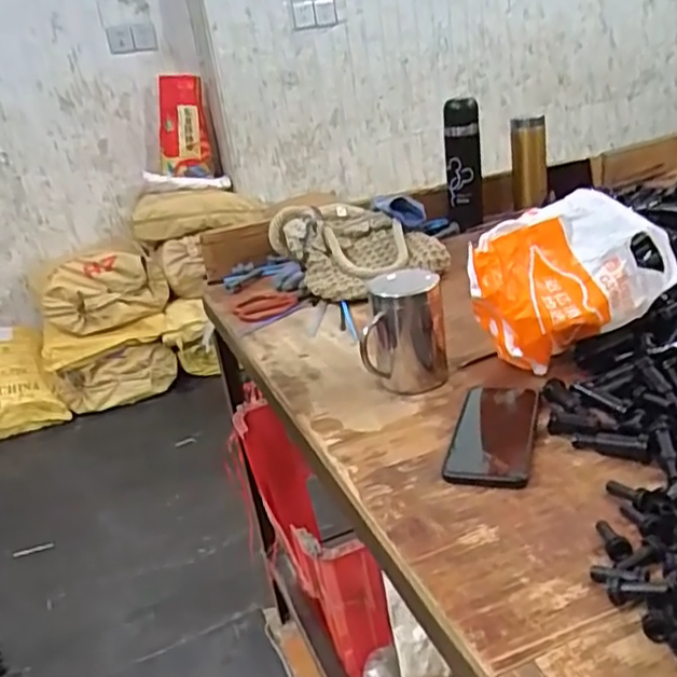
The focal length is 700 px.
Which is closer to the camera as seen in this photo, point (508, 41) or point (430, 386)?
point (430, 386)

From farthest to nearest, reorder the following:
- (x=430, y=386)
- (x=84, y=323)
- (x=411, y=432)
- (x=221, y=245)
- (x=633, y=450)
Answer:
(x=84, y=323), (x=221, y=245), (x=430, y=386), (x=411, y=432), (x=633, y=450)

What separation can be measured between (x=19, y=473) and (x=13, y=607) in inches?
24.22

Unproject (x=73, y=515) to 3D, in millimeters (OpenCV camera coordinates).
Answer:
(-727, 488, 1935)

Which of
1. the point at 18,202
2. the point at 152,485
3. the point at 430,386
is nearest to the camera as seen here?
the point at 430,386

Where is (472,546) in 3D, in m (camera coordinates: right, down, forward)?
(0.103, 0.159, 0.528)

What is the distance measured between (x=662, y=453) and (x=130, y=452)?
1712mm

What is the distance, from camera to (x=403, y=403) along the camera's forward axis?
0.739m

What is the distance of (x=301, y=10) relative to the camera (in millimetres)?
2601

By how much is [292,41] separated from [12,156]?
1035mm

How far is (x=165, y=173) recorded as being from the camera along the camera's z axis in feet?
8.473

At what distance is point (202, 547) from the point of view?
5.500 feet

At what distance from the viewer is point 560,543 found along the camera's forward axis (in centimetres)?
51.7

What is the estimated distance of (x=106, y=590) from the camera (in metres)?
1.595

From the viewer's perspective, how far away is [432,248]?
3.438 feet

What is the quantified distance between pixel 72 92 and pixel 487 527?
7.587 ft

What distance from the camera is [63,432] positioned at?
2.155 meters

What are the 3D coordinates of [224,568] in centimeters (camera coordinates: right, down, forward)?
(-26.0, 52.8, 160.2)

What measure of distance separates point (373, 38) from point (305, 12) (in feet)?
1.181

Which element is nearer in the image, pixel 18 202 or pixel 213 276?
pixel 213 276

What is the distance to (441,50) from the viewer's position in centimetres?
261.0

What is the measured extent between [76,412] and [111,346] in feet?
0.796
